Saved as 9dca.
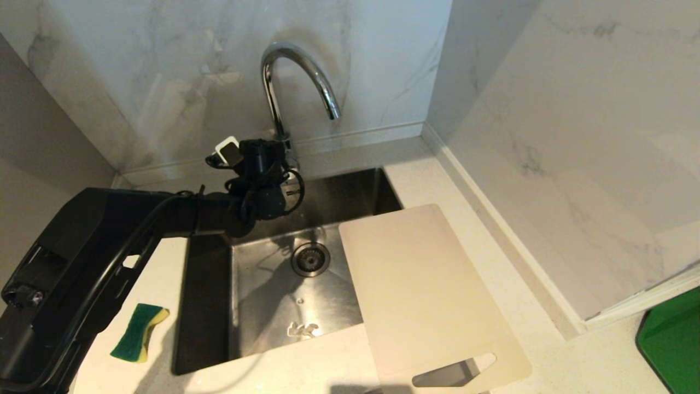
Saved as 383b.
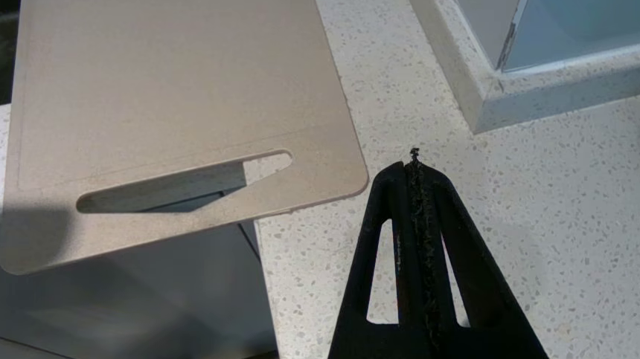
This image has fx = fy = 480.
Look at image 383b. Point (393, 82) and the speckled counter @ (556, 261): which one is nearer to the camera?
The speckled counter @ (556, 261)
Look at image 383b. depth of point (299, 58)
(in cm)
About 39 cm
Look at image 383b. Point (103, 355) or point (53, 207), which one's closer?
Point (53, 207)
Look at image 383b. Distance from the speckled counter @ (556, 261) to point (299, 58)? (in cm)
About 25 cm
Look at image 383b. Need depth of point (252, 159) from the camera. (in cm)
About 35 cm
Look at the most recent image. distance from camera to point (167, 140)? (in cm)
About 37 cm
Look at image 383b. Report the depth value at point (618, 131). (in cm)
About 34 cm
